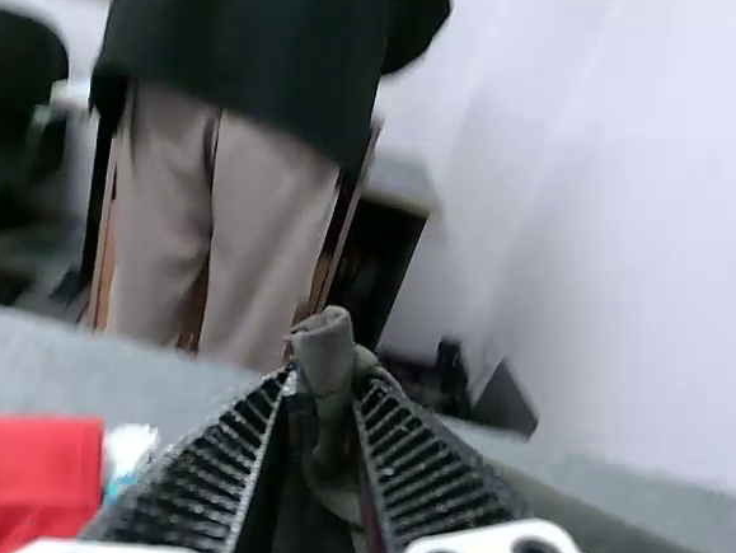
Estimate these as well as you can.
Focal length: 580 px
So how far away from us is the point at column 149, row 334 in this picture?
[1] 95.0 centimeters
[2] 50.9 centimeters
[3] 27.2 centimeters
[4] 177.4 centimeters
[1]
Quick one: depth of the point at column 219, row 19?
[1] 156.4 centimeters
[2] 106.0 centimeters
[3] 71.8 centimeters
[3]
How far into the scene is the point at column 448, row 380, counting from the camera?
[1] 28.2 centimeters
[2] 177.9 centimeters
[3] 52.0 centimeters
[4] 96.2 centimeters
[2]
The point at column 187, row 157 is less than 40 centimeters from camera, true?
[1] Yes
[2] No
[2]
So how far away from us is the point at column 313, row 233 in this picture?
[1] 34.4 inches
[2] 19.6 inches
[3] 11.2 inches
[1]
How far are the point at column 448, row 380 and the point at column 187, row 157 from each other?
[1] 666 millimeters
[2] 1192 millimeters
[2]
